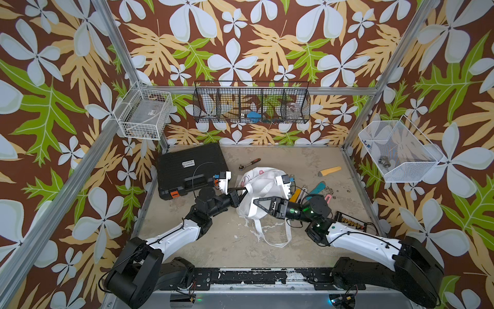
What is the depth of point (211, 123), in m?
1.139
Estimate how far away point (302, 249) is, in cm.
84.2
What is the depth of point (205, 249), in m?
0.834
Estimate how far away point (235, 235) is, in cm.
87.5
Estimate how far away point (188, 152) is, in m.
1.135
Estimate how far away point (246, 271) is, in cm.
78.8
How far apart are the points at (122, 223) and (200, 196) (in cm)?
46.9
